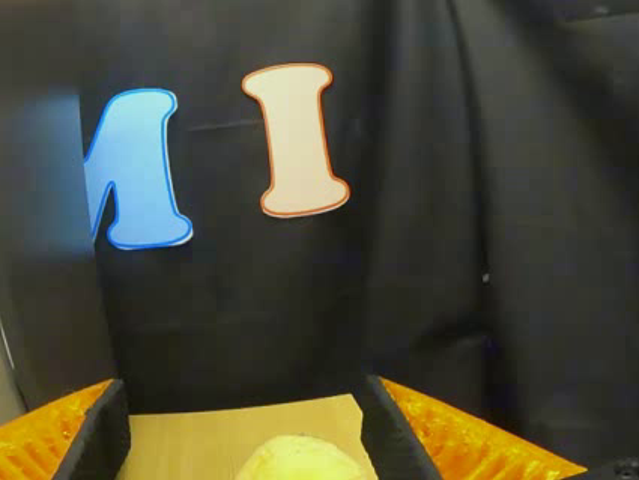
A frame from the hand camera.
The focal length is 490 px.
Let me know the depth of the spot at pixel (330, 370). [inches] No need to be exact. 36
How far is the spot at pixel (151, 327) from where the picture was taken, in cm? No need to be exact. 81
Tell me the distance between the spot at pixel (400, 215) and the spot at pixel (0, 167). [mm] 681
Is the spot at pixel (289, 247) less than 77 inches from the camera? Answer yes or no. Yes.
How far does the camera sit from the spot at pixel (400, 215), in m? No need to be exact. 0.86
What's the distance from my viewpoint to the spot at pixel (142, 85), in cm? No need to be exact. 74
